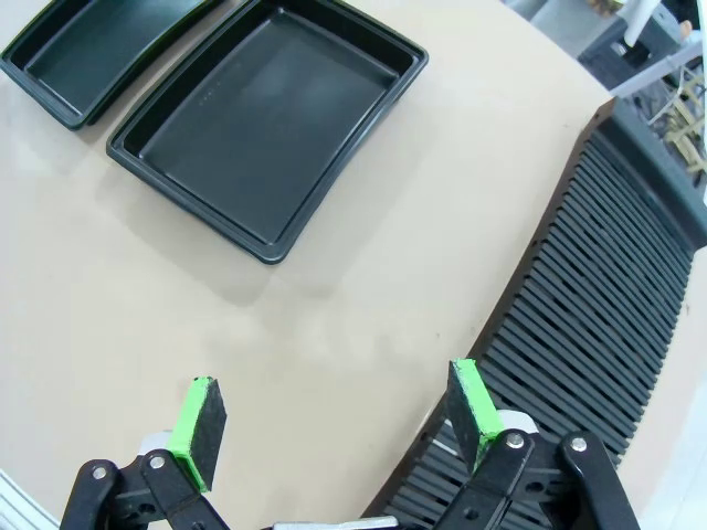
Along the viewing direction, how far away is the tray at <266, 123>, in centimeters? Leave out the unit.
25.6
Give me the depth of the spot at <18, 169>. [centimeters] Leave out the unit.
21.7
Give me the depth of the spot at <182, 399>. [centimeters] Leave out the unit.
22.6
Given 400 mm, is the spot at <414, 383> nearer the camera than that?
Yes
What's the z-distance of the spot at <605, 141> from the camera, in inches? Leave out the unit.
11.3
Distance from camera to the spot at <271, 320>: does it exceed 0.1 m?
Yes
